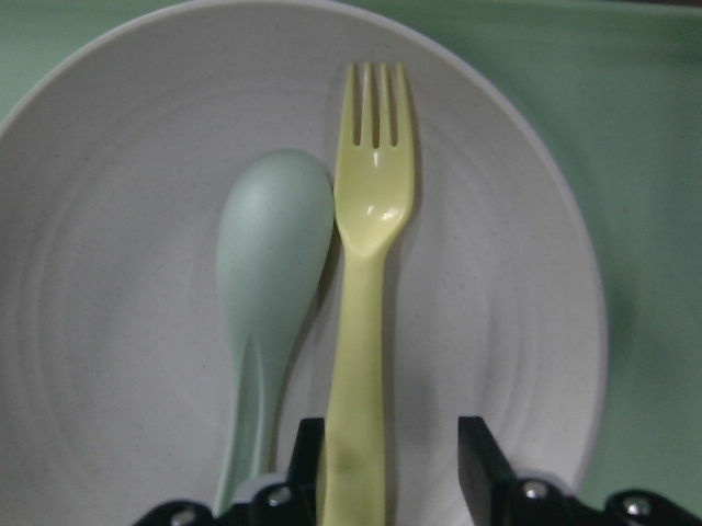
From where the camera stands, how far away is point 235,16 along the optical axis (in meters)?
0.146

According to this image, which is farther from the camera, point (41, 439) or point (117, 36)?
point (41, 439)

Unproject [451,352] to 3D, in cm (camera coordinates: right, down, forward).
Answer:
(3.2, 2.8, 16.3)

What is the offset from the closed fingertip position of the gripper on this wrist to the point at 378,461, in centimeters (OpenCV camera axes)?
(-0.4, 0.6, 0.3)

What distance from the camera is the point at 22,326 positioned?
0.171 meters

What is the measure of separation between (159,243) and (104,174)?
2.9cm

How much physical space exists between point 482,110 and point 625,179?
5.4 cm

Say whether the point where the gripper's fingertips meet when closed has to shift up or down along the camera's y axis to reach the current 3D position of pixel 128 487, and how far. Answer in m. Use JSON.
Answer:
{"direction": "down", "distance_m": 0.019}

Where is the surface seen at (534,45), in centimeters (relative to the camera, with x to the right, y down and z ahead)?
(5.7, -6.9, 15.9)

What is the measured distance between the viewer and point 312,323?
0.547 ft

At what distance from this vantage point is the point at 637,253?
159mm

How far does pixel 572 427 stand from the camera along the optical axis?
0.141m

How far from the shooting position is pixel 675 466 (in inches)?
6.32

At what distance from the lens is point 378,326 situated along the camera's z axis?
0.525 ft

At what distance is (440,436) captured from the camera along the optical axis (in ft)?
0.541

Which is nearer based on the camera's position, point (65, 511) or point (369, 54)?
point (369, 54)

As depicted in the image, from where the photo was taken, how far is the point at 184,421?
174 mm

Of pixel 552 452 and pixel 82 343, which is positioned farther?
pixel 82 343

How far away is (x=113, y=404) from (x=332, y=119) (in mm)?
122

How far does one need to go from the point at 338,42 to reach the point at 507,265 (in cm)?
8.3

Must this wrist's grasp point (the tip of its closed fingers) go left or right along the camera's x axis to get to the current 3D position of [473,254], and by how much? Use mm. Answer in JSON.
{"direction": "right", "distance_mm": 26}

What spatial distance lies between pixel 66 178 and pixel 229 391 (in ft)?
0.291

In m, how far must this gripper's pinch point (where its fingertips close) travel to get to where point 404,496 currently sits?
0.020

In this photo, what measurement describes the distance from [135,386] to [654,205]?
18.0 centimetres

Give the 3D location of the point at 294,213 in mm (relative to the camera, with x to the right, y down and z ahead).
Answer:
(-18, -16, 156)
